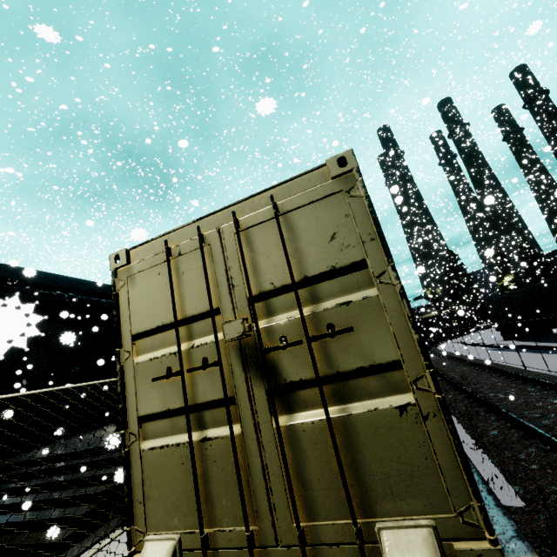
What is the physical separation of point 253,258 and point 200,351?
2.93ft

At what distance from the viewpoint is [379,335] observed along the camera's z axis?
188cm

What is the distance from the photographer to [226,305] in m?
2.32

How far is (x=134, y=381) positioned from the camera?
2.49 meters

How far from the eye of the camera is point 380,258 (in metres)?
1.96

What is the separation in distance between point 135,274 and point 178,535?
214cm

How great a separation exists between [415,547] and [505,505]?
437 centimetres

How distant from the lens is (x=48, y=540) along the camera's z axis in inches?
240

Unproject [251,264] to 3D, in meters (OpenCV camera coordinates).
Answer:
(-0.22, -0.12, 2.32)

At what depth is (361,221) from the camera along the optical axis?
6.76ft

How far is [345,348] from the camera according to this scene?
1939 millimetres

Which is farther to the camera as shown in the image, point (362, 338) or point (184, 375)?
point (184, 375)

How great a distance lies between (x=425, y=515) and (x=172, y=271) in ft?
8.30

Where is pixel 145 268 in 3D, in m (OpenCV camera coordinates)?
(-1.29, -0.10, 2.71)

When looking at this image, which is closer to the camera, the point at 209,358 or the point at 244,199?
the point at 209,358

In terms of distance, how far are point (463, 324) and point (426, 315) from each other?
10387 millimetres

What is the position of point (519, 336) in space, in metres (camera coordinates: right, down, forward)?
(19.62, 4.72, 22.70)

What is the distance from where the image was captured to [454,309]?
212 ft

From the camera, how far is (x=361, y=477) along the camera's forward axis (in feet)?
5.76

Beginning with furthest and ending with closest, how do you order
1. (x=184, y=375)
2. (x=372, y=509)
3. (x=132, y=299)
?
(x=132, y=299) > (x=184, y=375) > (x=372, y=509)

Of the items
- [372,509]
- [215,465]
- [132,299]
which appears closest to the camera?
[372,509]

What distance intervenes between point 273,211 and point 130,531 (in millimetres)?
2783

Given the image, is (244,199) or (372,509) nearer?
(372,509)
